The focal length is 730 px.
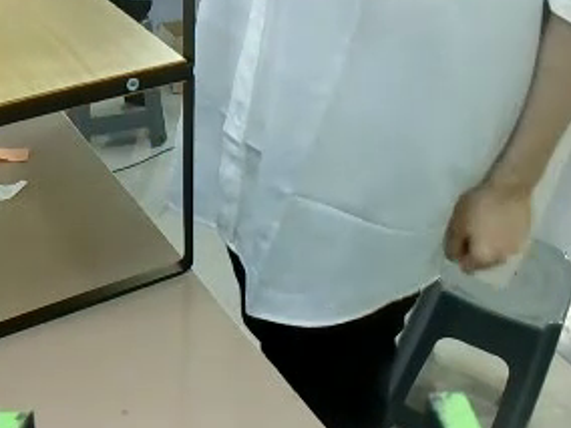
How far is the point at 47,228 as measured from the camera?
1.791ft

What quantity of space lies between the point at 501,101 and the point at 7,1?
0.38 metres

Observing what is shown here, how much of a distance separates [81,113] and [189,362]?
191.5cm

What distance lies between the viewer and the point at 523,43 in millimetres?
506

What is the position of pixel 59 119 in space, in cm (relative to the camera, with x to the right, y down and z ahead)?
(-22.2, -9.4, 68.5)

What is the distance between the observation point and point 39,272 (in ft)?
1.66

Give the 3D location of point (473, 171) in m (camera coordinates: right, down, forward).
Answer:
(0.152, -0.034, 0.571)

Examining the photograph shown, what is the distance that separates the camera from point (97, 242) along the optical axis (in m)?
0.54

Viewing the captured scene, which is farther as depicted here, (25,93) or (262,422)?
(262,422)

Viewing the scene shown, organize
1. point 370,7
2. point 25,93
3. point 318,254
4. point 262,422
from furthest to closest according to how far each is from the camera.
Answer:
1. point 318,254
2. point 370,7
3. point 262,422
4. point 25,93

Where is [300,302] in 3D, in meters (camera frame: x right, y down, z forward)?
(0.015, 0.082, 0.667)

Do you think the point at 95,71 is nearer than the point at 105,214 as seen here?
Yes

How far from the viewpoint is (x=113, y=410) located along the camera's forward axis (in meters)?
0.41

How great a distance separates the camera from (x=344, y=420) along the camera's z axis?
0.84 metres

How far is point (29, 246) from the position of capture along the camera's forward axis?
52.6 cm

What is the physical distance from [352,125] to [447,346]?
1239mm

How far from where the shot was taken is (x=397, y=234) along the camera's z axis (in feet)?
1.99

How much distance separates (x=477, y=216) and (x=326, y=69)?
17.0cm

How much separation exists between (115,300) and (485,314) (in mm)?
895

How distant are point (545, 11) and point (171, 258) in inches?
13.28

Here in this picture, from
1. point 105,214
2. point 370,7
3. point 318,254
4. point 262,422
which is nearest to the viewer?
point 262,422

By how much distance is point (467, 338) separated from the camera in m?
1.29

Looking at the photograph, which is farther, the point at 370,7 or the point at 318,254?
the point at 318,254
